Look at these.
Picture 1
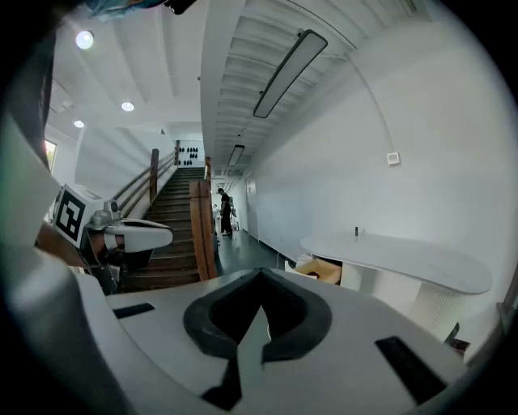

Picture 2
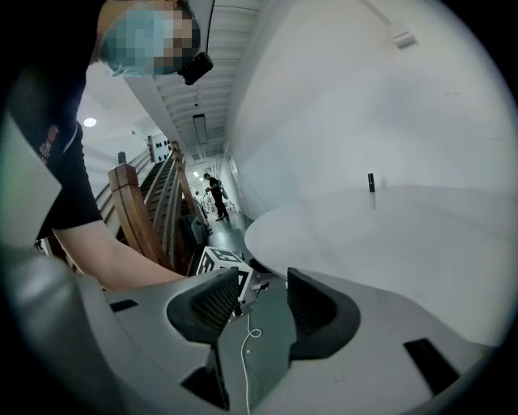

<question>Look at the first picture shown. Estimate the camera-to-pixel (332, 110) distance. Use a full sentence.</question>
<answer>The camera is separated from pixel (332, 110) by 101.7 cm.</answer>
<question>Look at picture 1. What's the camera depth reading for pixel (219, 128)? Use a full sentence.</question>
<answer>Pixel (219, 128) is at a depth of 209.3 cm.</answer>
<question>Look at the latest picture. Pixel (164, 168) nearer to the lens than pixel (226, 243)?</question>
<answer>Yes</answer>
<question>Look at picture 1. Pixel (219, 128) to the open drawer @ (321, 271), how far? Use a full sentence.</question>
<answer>The distance of pixel (219, 128) from the open drawer @ (321, 271) is about 274.2 cm.</answer>
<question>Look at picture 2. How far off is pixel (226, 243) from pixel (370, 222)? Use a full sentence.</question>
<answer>Between pixel (370, 222) and pixel (226, 243), the distance is 225.7 cm.</answer>
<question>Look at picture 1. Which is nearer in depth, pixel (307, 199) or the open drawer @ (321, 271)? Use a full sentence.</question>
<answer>Of pixel (307, 199) and the open drawer @ (321, 271), the lower depth value goes to the open drawer @ (321, 271).</answer>
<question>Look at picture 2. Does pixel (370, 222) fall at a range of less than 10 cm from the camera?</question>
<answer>No</answer>
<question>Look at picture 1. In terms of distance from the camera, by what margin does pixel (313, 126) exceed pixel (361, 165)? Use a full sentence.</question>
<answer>From the camera, pixel (313, 126) is more distant than pixel (361, 165) by 45.2 cm.</answer>
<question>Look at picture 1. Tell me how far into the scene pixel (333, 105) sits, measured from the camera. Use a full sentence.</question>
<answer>Looking through the camera, pixel (333, 105) is about 99.0 cm away.</answer>
